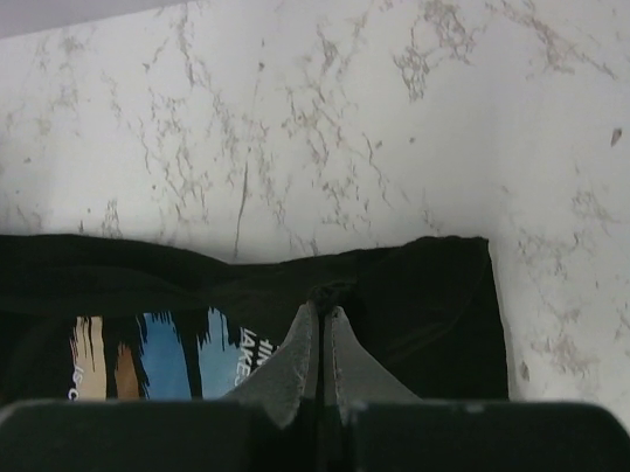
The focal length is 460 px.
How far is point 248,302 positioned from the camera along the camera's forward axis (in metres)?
0.367

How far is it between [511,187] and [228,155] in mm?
248

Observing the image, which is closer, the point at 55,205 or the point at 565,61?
the point at 565,61

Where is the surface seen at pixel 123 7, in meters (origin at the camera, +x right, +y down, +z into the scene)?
(-0.212, -0.253, 0.519)

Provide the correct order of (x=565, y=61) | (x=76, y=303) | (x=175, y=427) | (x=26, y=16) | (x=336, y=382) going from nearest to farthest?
(x=175, y=427) < (x=336, y=382) < (x=565, y=61) < (x=76, y=303) < (x=26, y=16)

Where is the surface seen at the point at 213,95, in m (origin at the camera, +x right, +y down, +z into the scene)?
(-0.099, -0.138, 0.455)

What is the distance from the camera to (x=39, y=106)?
0.551 m

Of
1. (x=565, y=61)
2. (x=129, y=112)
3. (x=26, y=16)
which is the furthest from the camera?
(x=26, y=16)

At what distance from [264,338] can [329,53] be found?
257 millimetres

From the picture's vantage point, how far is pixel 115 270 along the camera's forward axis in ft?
1.398

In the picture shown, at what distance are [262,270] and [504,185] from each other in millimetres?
201

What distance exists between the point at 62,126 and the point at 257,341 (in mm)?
352

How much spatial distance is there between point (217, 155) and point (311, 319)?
0.335 metres

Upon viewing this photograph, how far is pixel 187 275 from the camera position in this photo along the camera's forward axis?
15.79 inches

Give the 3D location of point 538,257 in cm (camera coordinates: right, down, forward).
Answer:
(15.6, 1.5, 31.2)

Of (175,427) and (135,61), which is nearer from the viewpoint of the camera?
(175,427)

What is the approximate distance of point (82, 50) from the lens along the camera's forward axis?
544 mm

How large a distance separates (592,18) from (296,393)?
1.251 ft

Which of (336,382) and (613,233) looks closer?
(336,382)

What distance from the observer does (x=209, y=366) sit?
38.8cm

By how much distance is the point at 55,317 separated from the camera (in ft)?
1.488

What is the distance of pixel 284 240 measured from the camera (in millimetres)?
389

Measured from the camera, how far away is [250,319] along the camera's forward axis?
366 millimetres
